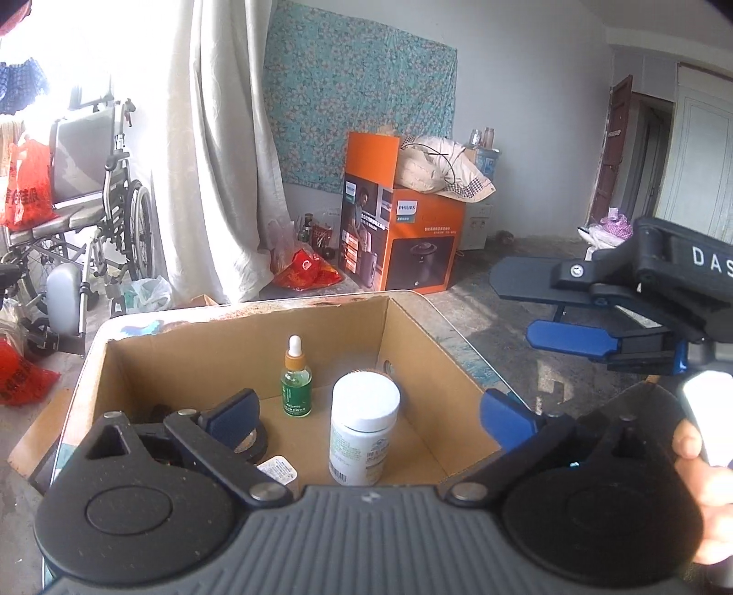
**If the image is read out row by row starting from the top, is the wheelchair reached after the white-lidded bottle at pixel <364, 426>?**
no

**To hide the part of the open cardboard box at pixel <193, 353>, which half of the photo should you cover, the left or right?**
left

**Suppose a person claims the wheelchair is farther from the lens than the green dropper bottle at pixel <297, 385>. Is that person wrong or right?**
right

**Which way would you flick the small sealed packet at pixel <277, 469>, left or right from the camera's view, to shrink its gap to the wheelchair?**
left

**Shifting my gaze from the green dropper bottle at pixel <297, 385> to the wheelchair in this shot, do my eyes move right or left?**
left

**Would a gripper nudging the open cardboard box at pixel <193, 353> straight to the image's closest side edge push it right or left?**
left

